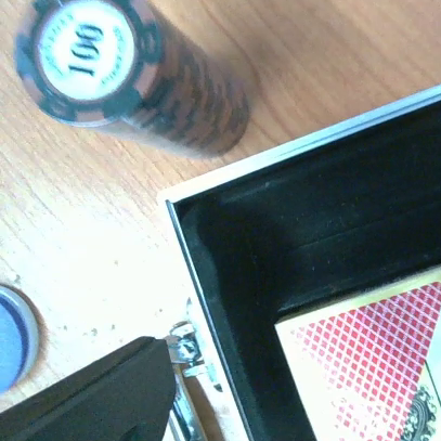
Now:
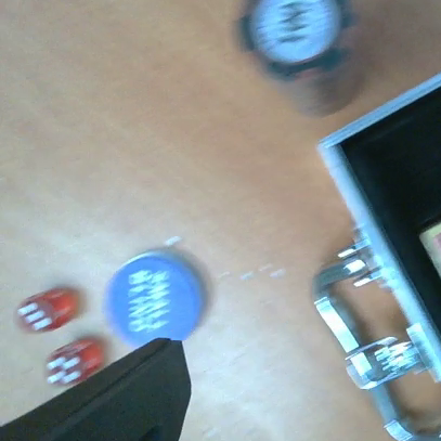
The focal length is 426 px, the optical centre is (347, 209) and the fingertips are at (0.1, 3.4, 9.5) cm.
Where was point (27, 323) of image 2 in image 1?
out of view
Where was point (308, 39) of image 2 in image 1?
[98, 74]
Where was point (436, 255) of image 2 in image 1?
[291, 353]
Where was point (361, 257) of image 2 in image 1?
[192, 342]
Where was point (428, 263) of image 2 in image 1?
[279, 363]
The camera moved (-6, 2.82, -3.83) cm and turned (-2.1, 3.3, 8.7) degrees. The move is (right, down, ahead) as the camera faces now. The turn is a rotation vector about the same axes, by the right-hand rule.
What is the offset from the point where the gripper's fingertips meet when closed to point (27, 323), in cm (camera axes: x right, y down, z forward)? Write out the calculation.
In image 1: out of view, so can't triangulate
Estimated depth ≈ 20.3 cm
Right of the camera ≈ -15.5 cm
Down from the camera ≈ 5.5 cm
From the fingertips = (right, down, depth) − fingertips = (-15.5, 5.5, 20.3) − (0.1, 3.4, 9.5) = (-15.6, 2.1, 10.8) cm
Would closing now pinch that exact spot? no
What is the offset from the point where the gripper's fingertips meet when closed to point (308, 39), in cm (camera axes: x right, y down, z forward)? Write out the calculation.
In image 1: (98, 74)
Lens distortion: small
Corrected for the turn = (98, 74) rotated by (2.1, -3.3, -8.7) degrees = (41, 94)
Shift in x = 41 − 308 = -267 px
Pixels from centre = 41 − 347 = -306 px
Depth = (focal length × move right − pixels from centre × move ahead) / shift = (426 × (-6) − (-306) × (-3.83)) / (-267) = (-2556 − 1171.98) / (-267) = -3727.98 / (-267) = 14.0 cm
Right of the camera = (x − centre x) × depth / focal length = (308 − 347) × 14.0 / 426 = -1.3 cm
Down from the camera = (y − centre y) × depth / focal length = (39 − 209) × 14.0 / 426 = -5.6 cm
From the fingertips = (right, down, depth) − fingertips = (-1.3, -5.6, 14.0) − (0.1, 3.4, 9.5) = (-1.4, -9.0, 4.5) cm
Would closing now pinch that exact spot? no
